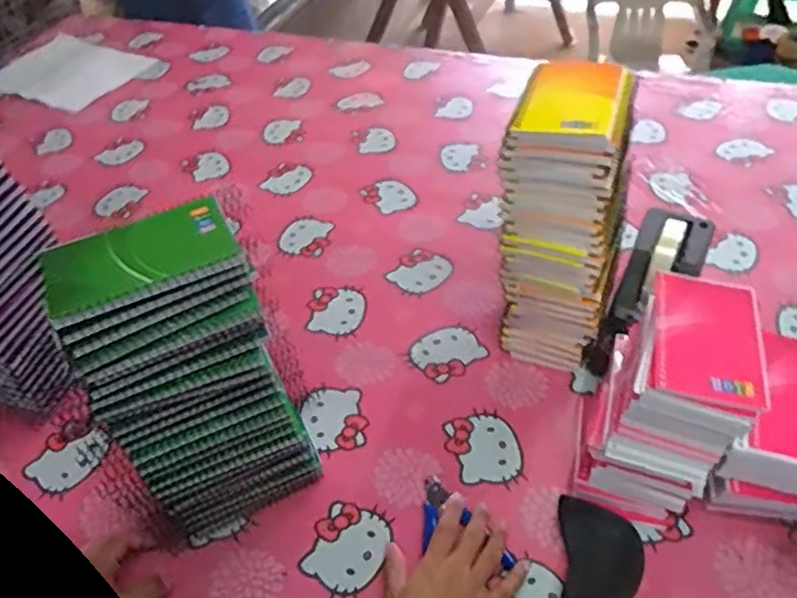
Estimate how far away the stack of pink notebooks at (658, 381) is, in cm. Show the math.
Edge pixels: (739, 285), (621, 508)
Real size: about 22.8 cm
Apparent size = sqrt((739 - 621)^2 + (508 - 285)^2) = 252 px
Focal length: about 650 px
Distance = focal length * real size / apparent size = 650 * 22.8 / 252 = 58.8 cm
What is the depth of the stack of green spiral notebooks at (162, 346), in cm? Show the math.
Edge pixels: (120, 225), (225, 525)
Real size: about 27.4 cm
Apparent size = sqrt((225 - 120)^2 + (525 - 225)^2) = 318 px
Distance = focal length * real size / apparent size = 650 * 27.4 / 318 = 56.0 cm
